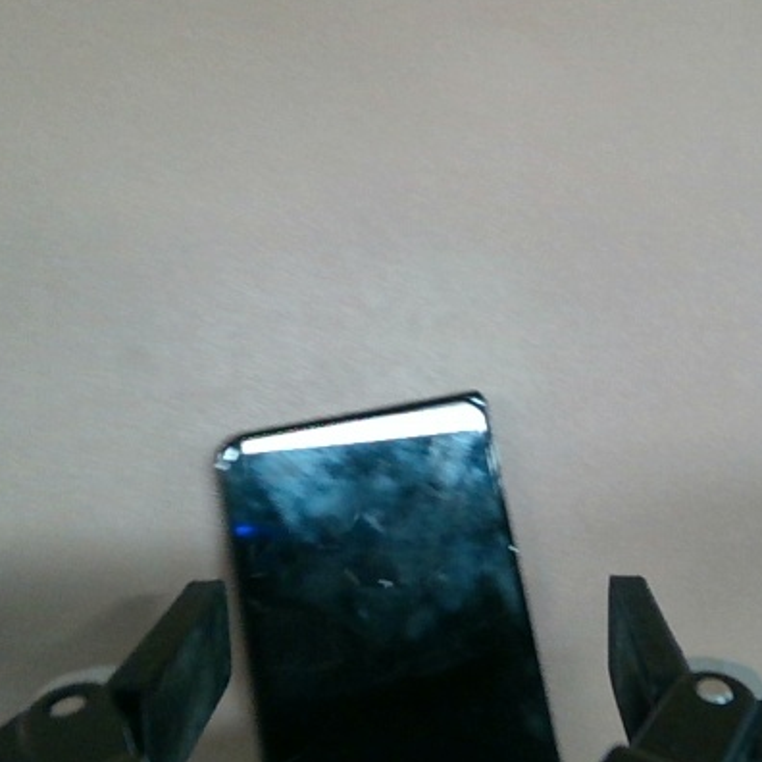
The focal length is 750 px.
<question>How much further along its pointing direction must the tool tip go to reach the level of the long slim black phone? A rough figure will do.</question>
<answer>3 centimeters</answer>
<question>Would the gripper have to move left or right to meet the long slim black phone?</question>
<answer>Left</answer>
